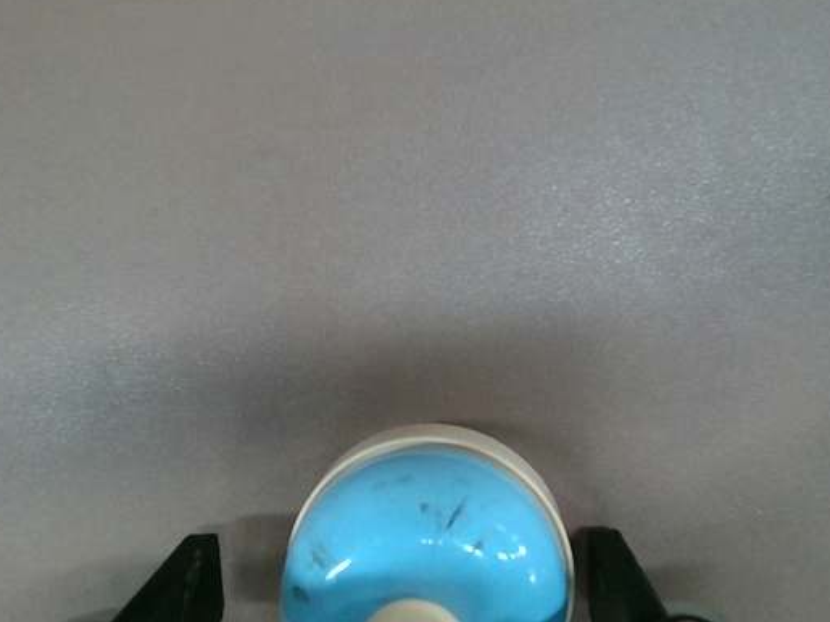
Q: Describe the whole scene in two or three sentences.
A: The view is mostly a smooth grey surface with a soft sheen and some shadows. At the bottom edge there's a glossy blue rounded object with a cream rim, a cream piece in the middle and a few dark scuffs. A dark gripper finger is visible on either side of it.
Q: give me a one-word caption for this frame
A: Gripper
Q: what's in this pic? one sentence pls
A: A shiny blue rounded object with a cream rim sits between two black gripper fingers over a plain grey surface.
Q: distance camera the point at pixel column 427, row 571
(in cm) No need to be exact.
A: 11 cm
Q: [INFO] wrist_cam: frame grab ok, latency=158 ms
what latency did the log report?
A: The log reported a latency of 158 ms.
